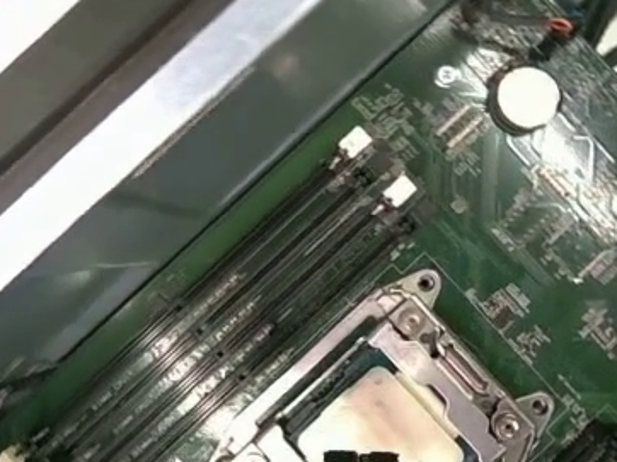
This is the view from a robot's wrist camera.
### Estimate depth: the cpu located at <380, 430>.
(A) 21.7 cm
(B) 33.6 cm
A

### If I drew a straight line from pixel <295, 16> to the cpu located at <380, 430>, how long would it be?
(A) 16.6 cm
(B) 31.0 cm
A

### Tell me which of pixel <469, 410> and pixel <295, 16> is more distant from the lens.
(A) pixel <295, 16>
(B) pixel <469, 410>
B

### Which object, pixel <415, 26> or pixel <121, 144>, has more distance to the camera?
(A) pixel <415, 26>
(B) pixel <121, 144>
A

